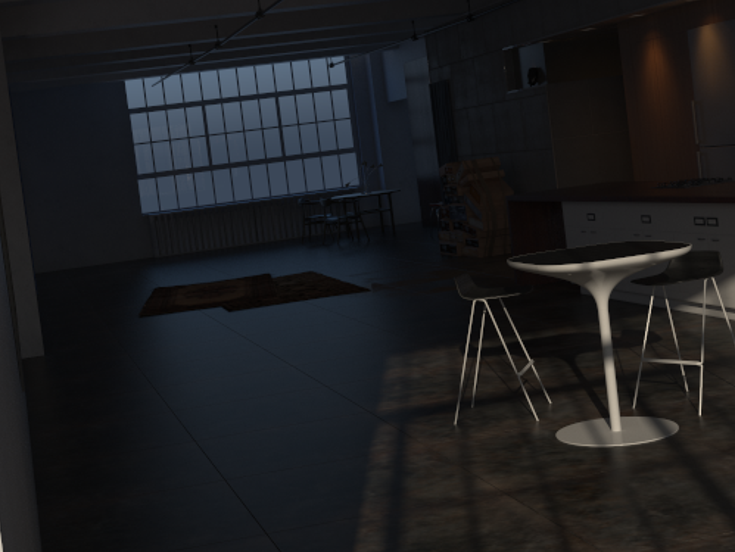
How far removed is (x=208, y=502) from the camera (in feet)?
21.0

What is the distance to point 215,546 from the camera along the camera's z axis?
5651 mm

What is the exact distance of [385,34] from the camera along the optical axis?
23.2m

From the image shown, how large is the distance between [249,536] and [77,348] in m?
7.61

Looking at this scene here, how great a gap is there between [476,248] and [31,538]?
14410 mm

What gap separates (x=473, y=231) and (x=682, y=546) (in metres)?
12.6

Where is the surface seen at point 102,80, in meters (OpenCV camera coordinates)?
(-4.92, -3.63, 23.82)

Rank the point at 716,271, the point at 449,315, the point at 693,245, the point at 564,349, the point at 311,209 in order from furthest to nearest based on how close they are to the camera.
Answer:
the point at 311,209, the point at 449,315, the point at 693,245, the point at 564,349, the point at 716,271

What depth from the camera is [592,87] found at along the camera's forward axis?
54.6 ft

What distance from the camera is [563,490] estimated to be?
594 cm

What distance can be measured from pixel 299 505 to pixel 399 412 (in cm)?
195

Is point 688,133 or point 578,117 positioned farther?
point 578,117

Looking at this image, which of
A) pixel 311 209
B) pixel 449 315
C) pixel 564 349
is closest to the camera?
pixel 564 349

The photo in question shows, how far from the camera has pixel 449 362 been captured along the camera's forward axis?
961 cm

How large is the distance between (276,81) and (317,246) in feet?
15.8

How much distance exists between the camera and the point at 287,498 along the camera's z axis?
249 inches

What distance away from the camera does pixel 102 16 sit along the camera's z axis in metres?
15.4

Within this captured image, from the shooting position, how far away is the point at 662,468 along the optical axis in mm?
6132

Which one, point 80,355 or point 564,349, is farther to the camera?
point 80,355

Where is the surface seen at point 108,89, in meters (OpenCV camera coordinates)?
(-5.13, -3.70, 25.43)

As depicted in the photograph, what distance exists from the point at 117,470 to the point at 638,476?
2937 millimetres

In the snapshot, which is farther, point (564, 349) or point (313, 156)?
point (313, 156)

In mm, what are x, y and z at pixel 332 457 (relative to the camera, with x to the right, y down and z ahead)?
(-193, 976, 7075)
